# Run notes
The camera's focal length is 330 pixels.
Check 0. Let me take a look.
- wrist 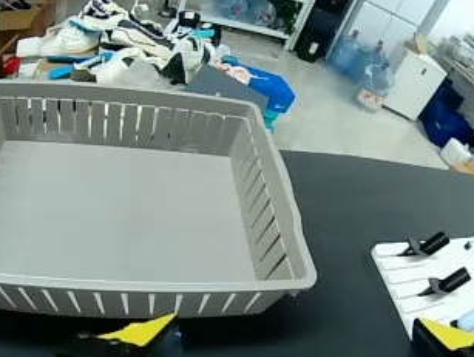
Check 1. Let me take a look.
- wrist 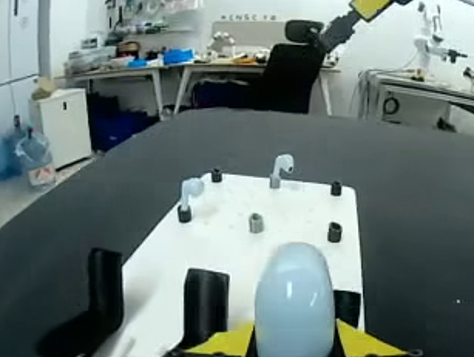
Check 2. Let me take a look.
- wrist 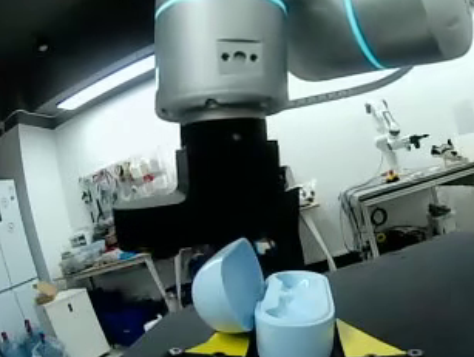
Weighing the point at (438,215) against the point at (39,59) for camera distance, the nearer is the point at (438,215).
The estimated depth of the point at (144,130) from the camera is 3.5 meters.
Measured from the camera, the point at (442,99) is 2.7 meters away.
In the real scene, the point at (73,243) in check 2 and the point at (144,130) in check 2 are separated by 1.5 meters, point to point.
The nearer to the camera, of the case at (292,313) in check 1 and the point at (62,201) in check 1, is the case at (292,313) in check 1.
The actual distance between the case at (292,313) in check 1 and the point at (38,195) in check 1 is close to 2.5 meters.
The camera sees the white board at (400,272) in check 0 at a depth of 0.3 meters.
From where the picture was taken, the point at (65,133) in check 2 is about 3.8 meters away.
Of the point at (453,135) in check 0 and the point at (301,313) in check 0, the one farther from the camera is the point at (453,135) in check 0.
